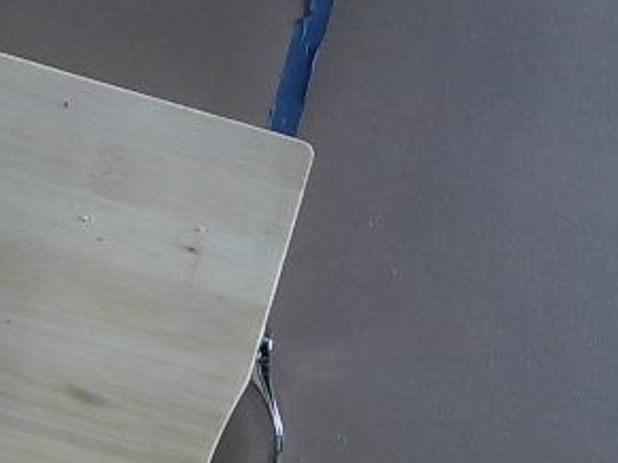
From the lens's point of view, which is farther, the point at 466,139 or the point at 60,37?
the point at 466,139

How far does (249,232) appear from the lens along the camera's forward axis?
0.325 m

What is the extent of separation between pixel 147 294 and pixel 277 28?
0.326 ft

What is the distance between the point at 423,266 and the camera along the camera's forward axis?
1.134ft

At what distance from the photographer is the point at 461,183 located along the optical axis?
347 mm

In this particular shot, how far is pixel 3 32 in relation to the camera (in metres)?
0.318

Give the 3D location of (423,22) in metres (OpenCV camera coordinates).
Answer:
(0.038, -0.071, 0.343)

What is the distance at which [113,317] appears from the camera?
1.039 feet

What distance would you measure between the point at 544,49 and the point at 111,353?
17.9 centimetres

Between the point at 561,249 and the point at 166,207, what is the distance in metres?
0.137

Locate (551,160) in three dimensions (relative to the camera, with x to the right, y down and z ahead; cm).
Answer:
(8.2, -2.4, 35.2)

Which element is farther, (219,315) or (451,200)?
(451,200)

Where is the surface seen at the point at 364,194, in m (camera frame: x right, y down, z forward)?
(0.018, -0.013, 0.341)

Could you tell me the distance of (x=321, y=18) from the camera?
1.104 ft

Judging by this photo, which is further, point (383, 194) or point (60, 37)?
point (383, 194)

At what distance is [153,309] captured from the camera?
0.319 meters

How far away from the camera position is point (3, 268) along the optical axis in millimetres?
310

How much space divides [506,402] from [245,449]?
9.2cm

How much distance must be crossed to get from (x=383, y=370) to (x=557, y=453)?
68 mm

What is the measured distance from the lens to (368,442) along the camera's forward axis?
13.56 inches

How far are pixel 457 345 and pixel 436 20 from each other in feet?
0.365
